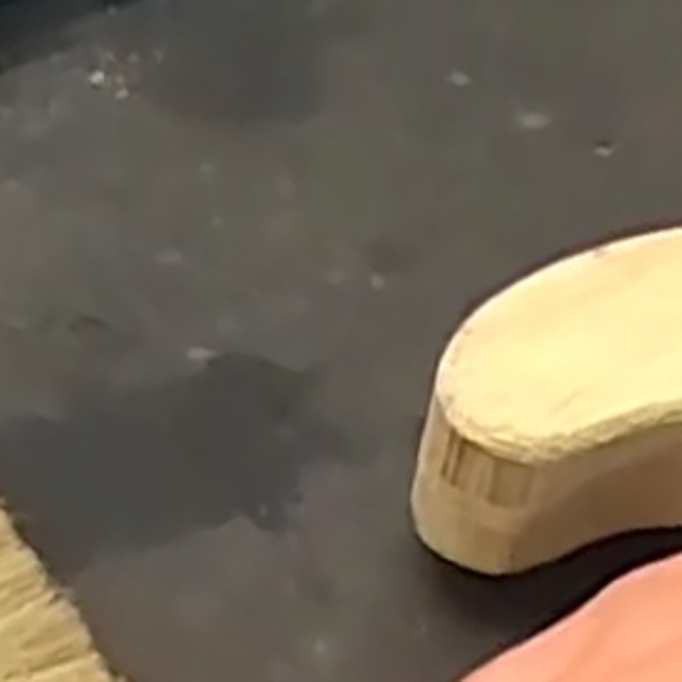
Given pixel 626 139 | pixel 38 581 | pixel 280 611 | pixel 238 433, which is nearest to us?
pixel 38 581

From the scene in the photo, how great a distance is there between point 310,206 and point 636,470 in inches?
5.64

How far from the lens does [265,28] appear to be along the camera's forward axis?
0.50 m

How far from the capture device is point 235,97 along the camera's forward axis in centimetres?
47.0

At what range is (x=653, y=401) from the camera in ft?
1.04

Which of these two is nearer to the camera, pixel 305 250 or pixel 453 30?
pixel 305 250

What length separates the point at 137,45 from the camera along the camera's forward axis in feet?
1.59

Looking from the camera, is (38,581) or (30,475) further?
(30,475)

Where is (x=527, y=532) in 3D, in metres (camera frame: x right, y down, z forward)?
(0.036, 0.037, 0.319)

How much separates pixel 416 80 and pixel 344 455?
0.16 m

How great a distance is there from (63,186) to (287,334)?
0.269 feet

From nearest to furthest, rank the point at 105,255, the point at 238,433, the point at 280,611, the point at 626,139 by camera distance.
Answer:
the point at 280,611 → the point at 238,433 → the point at 105,255 → the point at 626,139

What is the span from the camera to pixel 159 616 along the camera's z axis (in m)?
0.33

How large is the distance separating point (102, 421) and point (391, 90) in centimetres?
16.5

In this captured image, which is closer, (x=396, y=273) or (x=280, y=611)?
(x=280, y=611)

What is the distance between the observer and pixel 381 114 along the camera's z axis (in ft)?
1.55

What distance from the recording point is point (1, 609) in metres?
0.30

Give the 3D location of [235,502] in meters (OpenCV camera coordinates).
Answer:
(-0.023, 0.035, 0.355)

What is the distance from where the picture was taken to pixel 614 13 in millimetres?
532

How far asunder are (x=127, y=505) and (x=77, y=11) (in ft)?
0.66

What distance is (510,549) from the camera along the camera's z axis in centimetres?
32.2

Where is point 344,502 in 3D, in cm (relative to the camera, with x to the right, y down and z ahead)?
(0.1, 3.5, 35.5)

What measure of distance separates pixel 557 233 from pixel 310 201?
67 mm
